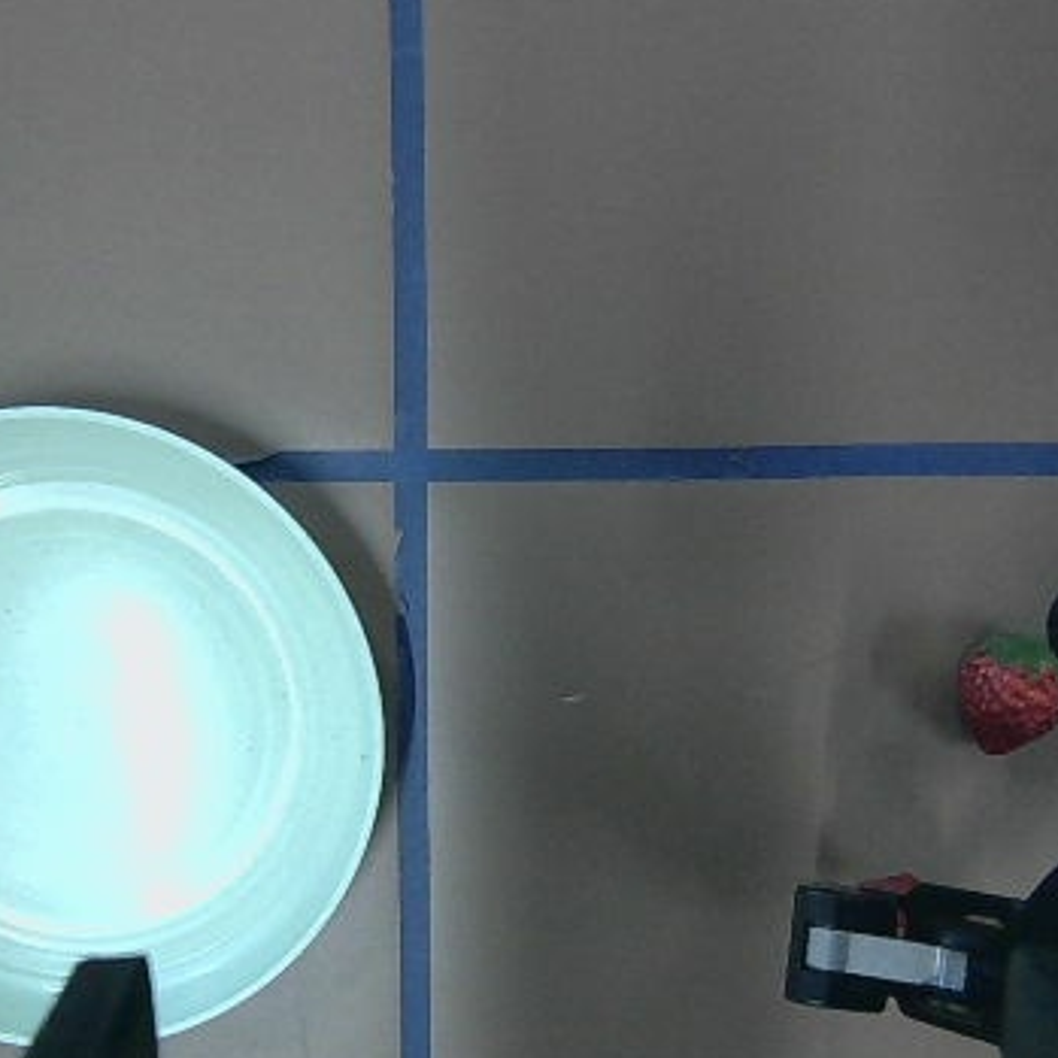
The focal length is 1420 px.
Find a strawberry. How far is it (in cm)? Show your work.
Pixel: (1014, 701)
Edges: (982, 642), (1036, 737)
Apparent span = √((1036 − 982)² + (737 − 642)²) = 109 px
Physical span ≈ 3.2 cm
Distance from the camera = focal length × physical span ÷ apparent span = 1420 × 3.2 ÷ 109 = 41.7 cm
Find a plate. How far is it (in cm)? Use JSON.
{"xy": [59, 716], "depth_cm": 44.2}
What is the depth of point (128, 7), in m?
0.409
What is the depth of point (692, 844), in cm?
45.2
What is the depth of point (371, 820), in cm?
42.9
